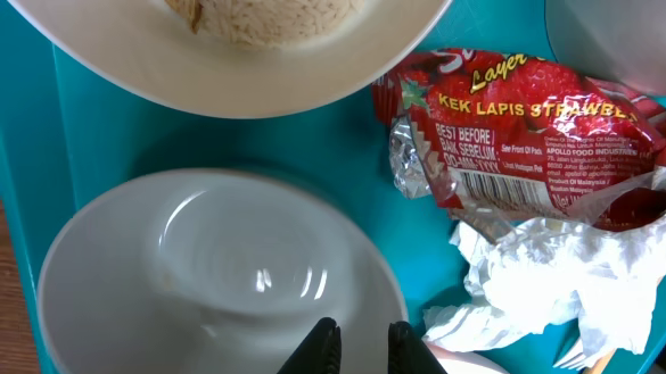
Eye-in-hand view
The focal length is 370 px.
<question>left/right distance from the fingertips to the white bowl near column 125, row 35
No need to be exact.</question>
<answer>From here, 7 centimeters left.</answer>
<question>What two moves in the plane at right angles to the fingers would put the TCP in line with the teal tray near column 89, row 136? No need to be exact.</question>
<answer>10 centimeters left and 3 centimeters up should do it.</answer>
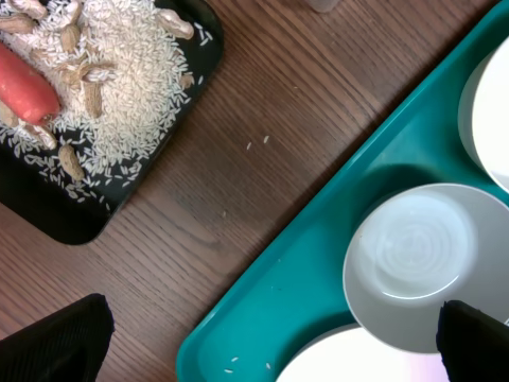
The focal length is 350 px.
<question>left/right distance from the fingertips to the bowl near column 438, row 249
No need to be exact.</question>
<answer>From here, 12 centimeters right.</answer>
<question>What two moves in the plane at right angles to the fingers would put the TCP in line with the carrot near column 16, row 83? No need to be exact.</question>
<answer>17 centimeters left and 4 centimeters up should do it.</answer>
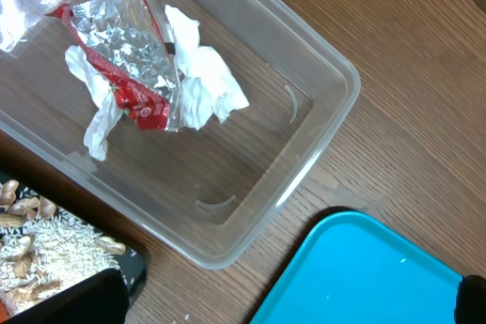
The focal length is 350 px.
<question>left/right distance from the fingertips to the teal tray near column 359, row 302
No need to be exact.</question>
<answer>From here, 7 centimeters right.</answer>
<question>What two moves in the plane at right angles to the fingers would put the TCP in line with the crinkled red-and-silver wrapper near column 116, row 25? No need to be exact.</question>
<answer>14 centimeters left and 5 centimeters up should do it.</answer>
